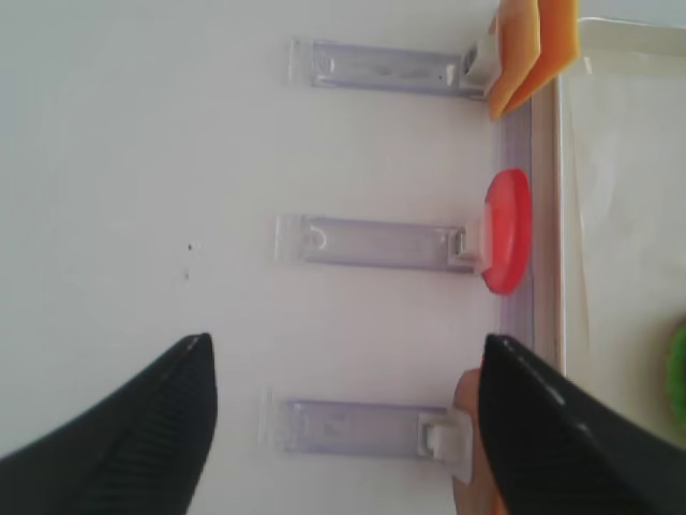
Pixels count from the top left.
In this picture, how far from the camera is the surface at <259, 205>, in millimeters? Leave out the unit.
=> 386
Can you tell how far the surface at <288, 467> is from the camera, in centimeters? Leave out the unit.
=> 35
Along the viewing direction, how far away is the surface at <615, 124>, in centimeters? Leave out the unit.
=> 42
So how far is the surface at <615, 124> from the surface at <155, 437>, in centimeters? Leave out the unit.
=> 43
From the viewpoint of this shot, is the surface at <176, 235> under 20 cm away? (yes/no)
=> No.
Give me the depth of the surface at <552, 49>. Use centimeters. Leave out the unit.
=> 34
